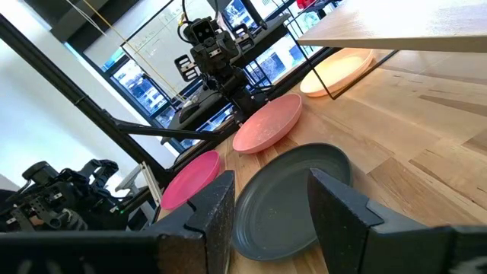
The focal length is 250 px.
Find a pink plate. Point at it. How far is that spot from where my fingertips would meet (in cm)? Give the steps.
Where the fingertips would meet: at (271, 180), depth ≈ 10.9 cm
Pink plate: at (271, 122), depth ≈ 64.5 cm
Ahead = object depth − fingertip depth = 64.5 − 10.9 = 53.6 cm
Right of the fingertips ≈ 5.0 cm
Down from the fingertips ≈ -6.0 cm
Total distance = √(ahead² + right² + down²) = √(53.6² + 5.0² + (-6.0)²) = 54.2 cm
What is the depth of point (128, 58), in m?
3.029
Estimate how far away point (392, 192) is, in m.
0.272
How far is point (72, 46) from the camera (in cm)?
291.0
